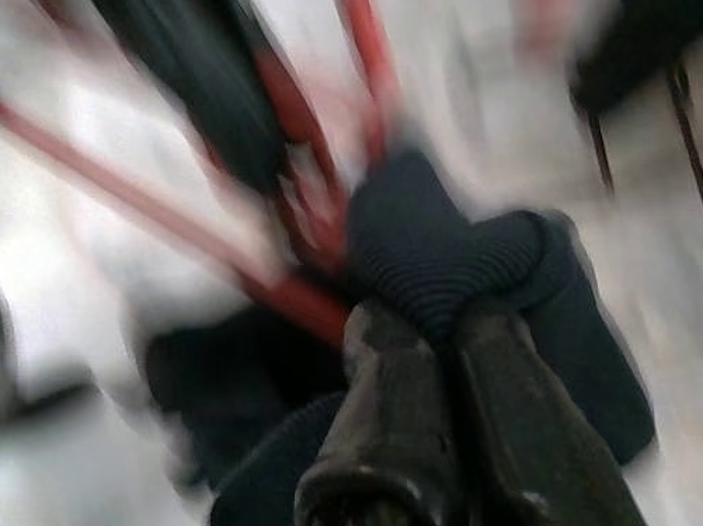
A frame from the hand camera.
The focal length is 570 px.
Between point 382,312 and point 602,380, the nearer to the camera turns out to be point 382,312.
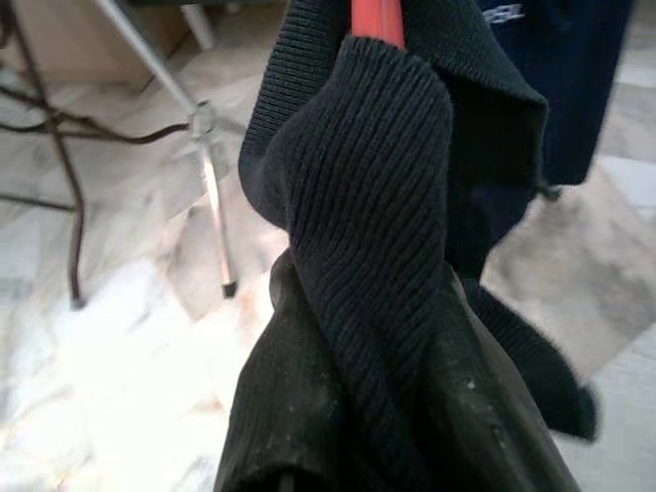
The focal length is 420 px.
Between point 540,238 and point 395,96, the nearer to the camera turns out to be point 395,96.
